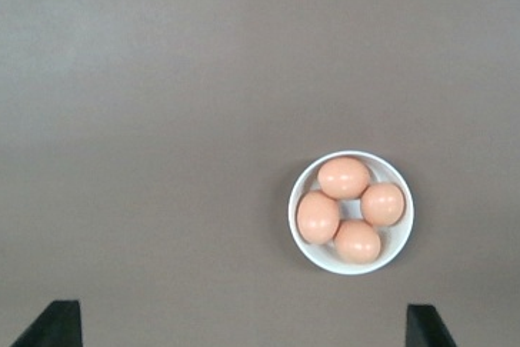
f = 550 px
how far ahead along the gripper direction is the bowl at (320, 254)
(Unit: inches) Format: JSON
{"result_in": 14.4}
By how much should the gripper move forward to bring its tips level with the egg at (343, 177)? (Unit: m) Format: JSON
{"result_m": 0.364}
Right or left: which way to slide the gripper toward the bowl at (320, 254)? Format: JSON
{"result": "right"}
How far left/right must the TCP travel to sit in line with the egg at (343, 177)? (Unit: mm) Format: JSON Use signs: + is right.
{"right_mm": 71}
